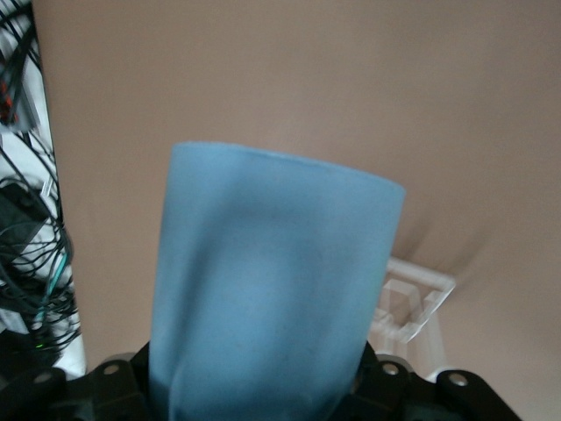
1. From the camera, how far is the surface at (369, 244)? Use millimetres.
Approximately 105 mm
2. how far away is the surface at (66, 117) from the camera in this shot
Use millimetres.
Approximately 479 mm
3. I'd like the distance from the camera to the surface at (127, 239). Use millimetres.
Approximately 585 mm
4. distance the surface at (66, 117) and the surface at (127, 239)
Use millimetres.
Approximately 213 mm
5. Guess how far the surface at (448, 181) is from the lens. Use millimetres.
Approximately 417 mm
